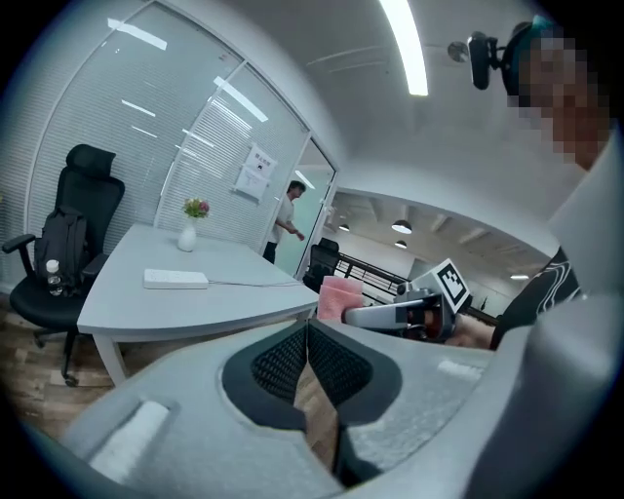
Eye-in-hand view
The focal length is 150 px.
Comparing the surface at column 222, row 177 with the surface at column 338, row 189, the nearer to the camera is the surface at column 222, row 177.
Ranking the surface at column 283, row 152 and the surface at column 222, row 200 by depth, the farther comes out as the surface at column 283, row 152.
Relative to the camera, the surface at column 334, row 263 sits at a depth of 8ft.
The estimated distance from the surface at column 421, row 143 to the surface at column 222, row 200 is 11ft.
Measured from the camera, the surface at column 421, row 143 is 7ft away.
The surface at column 350, row 233 is at a depth of 17ft.
